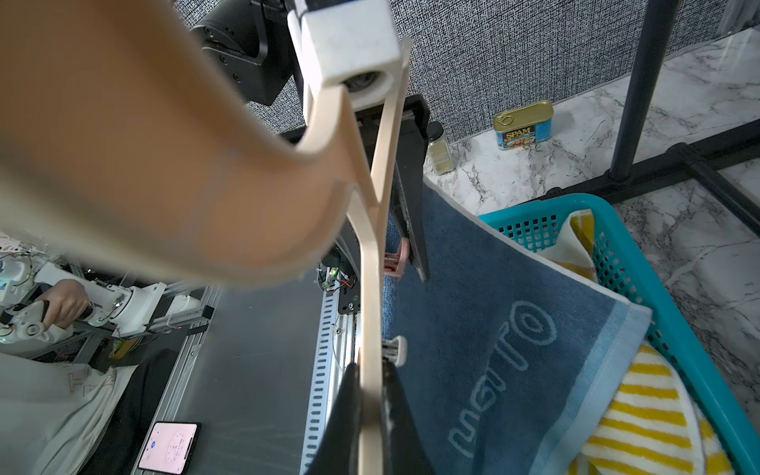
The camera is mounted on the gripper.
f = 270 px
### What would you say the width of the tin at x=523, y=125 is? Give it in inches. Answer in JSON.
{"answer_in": 2.6}

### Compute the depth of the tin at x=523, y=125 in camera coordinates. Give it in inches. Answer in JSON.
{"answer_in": 20.0}

